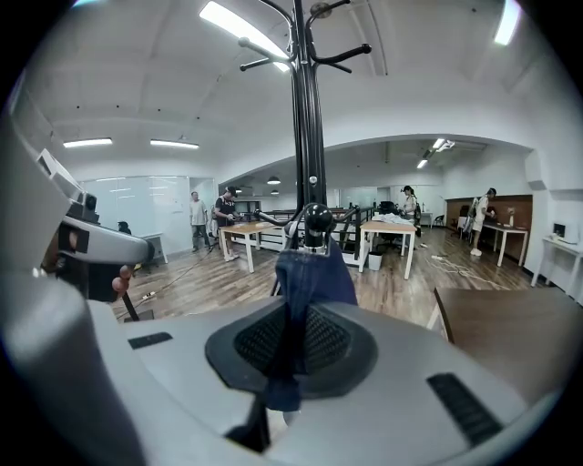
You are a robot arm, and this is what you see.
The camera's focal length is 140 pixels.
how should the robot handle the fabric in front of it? grip it gently and lift slowly so it doesn't snag on the rack.
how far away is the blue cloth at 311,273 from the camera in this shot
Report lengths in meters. 0.09 m
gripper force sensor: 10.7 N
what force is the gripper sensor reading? 10.7 N
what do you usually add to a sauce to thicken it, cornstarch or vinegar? cornstarch
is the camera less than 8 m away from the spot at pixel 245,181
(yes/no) Yes
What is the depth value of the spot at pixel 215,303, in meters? 1.40 m
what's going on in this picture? it's a wide fisheye view of a large room with a wood-look floor, where a gripper is up close to a dark cloth and a black rack, with a few people and tables in the background.
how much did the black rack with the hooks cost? can't tell its price from a photo.
